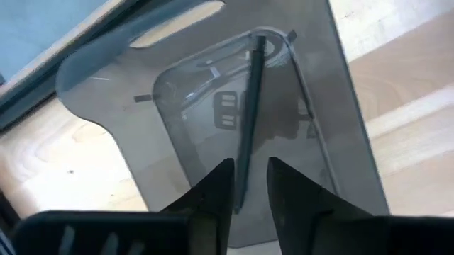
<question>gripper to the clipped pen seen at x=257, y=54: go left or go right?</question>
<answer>Right.</answer>
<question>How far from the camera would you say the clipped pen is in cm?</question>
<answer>17.6 centimetres.</answer>
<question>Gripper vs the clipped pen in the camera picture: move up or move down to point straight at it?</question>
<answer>Up.</answer>
